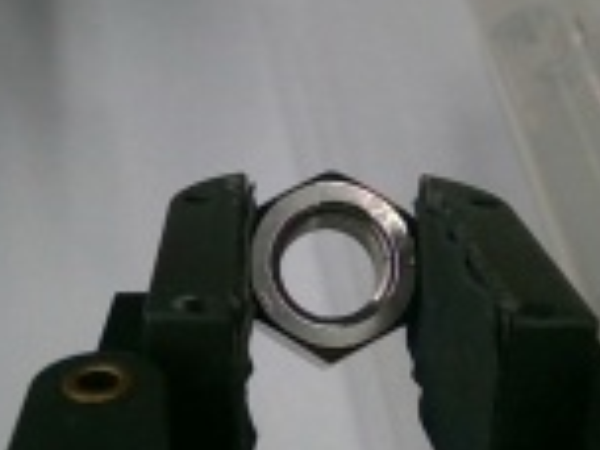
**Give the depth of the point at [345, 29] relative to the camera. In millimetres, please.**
That's 265 millimetres.

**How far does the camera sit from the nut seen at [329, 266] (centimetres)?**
Maybe 23.5 centimetres.

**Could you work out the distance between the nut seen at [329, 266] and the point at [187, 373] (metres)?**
Straight line: 0.162 metres.

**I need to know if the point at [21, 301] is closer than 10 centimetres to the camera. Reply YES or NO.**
NO.

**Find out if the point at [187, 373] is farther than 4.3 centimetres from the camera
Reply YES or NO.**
YES.

